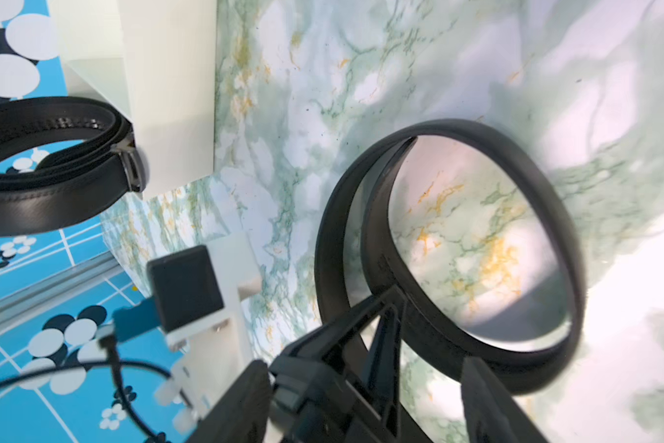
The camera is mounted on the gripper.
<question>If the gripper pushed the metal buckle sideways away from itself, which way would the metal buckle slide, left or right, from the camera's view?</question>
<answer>left</answer>
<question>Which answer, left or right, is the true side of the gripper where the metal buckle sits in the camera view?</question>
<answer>left</answer>
